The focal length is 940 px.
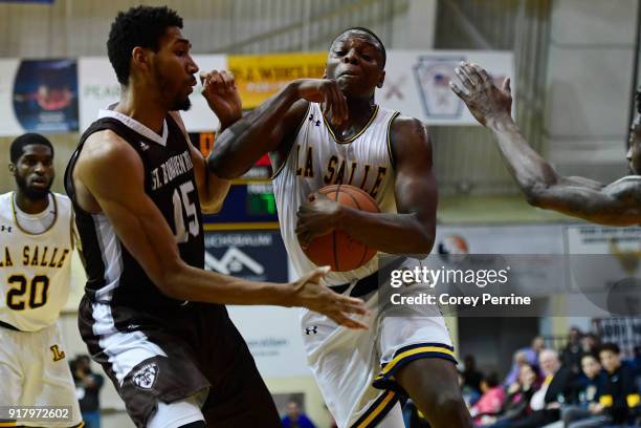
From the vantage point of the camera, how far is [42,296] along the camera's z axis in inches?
262

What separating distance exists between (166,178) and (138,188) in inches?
12.2

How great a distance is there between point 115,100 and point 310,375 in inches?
198

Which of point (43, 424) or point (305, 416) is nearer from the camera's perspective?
point (43, 424)

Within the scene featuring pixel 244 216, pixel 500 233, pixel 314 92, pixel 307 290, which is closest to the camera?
pixel 307 290

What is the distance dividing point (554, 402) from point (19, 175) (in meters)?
6.93

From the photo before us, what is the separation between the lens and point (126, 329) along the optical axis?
441 centimetres

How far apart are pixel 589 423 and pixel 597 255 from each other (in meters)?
6.19

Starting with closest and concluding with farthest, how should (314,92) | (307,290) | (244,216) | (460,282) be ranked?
(307,290), (314,92), (460,282), (244,216)

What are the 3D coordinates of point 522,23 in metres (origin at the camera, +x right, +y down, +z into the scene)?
(3.45, -3.25, 16.08)

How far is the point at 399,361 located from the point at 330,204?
37.5 inches

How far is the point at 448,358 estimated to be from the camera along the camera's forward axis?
488 cm

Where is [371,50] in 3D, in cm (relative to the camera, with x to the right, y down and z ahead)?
(28, -89, 516)

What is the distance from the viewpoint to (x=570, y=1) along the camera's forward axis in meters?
15.6

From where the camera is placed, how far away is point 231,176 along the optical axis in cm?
501

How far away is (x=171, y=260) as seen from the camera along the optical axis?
421cm

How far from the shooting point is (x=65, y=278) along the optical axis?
6805 mm

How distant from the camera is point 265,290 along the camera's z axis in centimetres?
406

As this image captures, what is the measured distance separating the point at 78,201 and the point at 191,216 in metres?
0.55

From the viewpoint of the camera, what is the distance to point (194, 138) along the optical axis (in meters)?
11.7

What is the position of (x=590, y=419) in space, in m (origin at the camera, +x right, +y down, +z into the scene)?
(2.87, 2.18, 10.02)

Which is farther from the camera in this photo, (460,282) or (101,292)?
(460,282)

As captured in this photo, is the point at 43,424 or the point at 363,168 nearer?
the point at 363,168
